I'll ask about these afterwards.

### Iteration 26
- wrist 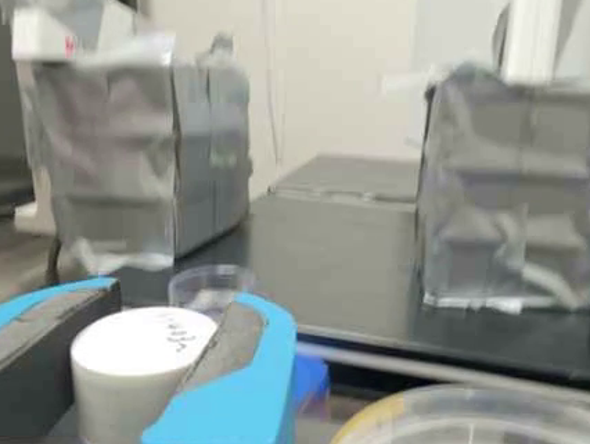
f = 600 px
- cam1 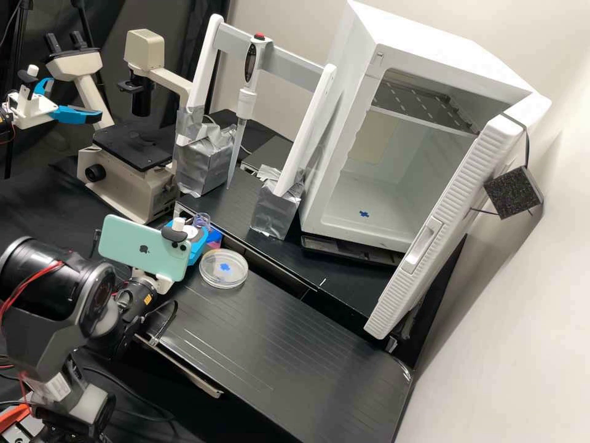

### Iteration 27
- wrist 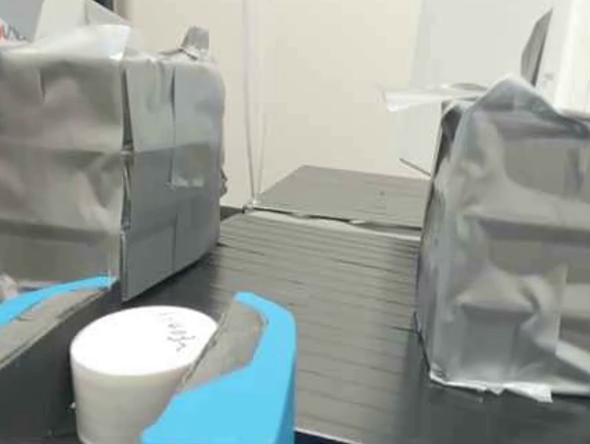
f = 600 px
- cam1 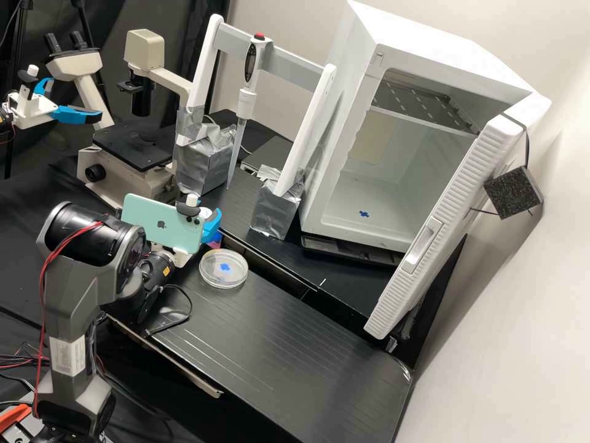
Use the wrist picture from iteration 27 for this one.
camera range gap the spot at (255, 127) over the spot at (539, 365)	920mm.
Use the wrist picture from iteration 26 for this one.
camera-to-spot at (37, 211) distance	414mm.
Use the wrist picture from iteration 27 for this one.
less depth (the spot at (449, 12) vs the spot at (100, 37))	The spot at (100, 37).
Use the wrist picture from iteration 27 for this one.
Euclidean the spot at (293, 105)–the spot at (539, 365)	938mm.
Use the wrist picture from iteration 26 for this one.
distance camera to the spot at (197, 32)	1247mm.
